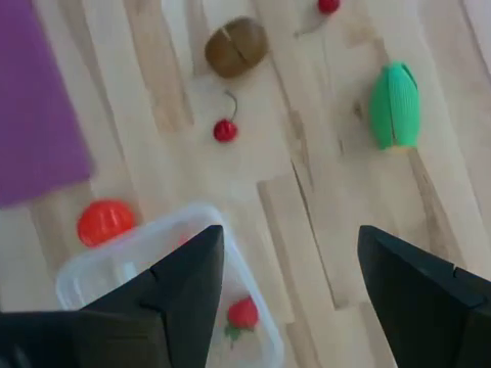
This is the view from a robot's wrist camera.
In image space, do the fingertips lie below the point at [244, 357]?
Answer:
no
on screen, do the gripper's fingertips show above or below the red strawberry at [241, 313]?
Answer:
above
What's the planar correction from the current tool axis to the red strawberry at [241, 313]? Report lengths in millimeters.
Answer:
39 mm to the left, 200 mm down
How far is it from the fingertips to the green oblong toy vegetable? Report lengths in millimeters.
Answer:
258 mm
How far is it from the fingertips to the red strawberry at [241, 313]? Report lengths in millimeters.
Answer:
280 mm
